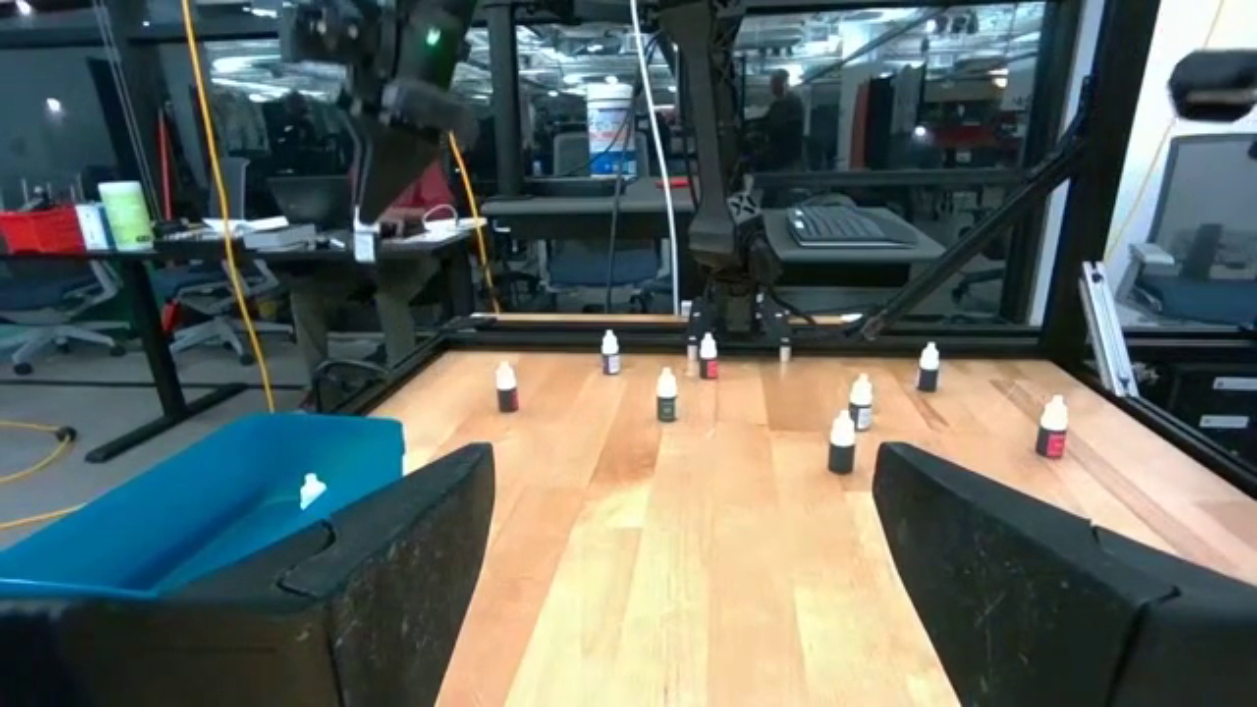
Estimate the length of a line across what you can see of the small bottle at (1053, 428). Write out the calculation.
Actual size ≈ 4.9 cm
Opposite edges: (1048, 456), (1059, 396)
Apparent size = √((1059 − 1048)² + (456 − 396)²) = 61 px
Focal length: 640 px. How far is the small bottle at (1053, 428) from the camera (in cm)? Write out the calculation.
Depth = focal length × actual size / apparent size = 640 × 4.9 / 61 = 51.4 cm
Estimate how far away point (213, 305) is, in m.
3.137
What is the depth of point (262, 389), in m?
2.662
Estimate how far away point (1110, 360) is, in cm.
61.2
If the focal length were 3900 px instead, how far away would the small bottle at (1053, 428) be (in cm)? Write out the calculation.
Depth = focal length × actual size / apparent size = 3900 × 4.9 / 61 = 313.3 cm
